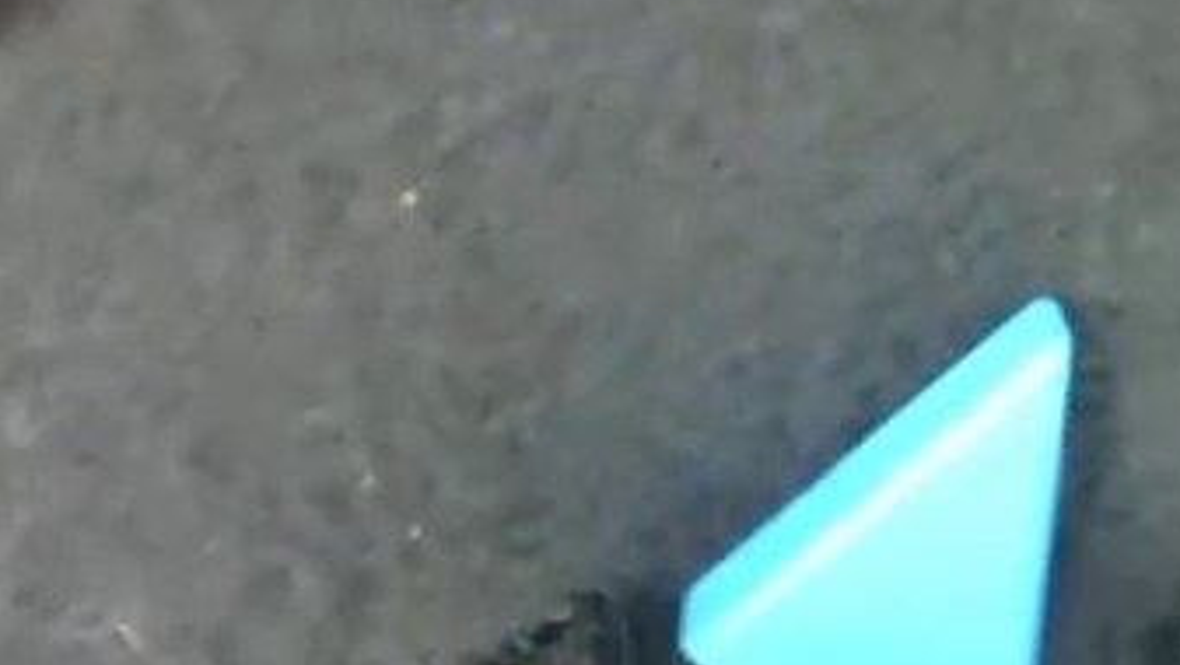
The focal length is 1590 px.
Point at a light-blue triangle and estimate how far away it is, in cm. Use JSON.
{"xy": [908, 607], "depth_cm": 10.5}
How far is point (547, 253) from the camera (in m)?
0.106
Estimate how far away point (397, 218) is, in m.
0.105
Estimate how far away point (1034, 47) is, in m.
0.100
